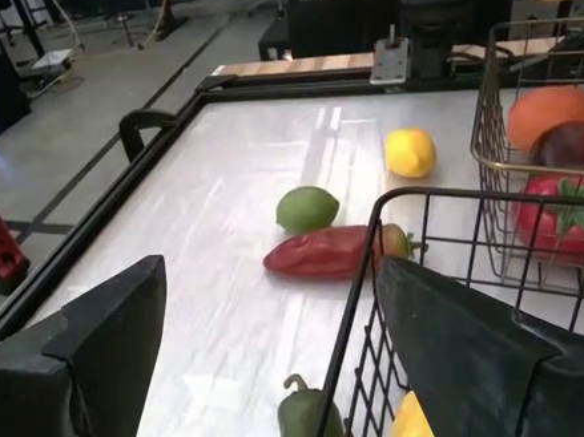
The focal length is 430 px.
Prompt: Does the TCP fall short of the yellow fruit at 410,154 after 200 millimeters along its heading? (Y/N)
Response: Y

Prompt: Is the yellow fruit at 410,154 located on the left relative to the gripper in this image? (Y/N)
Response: N

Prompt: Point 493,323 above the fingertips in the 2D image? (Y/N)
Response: N

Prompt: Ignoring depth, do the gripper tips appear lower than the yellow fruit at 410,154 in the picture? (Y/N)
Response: Y

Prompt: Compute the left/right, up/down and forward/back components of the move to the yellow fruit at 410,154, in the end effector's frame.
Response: right by 177 millimeters / down by 52 millimeters / forward by 347 millimeters

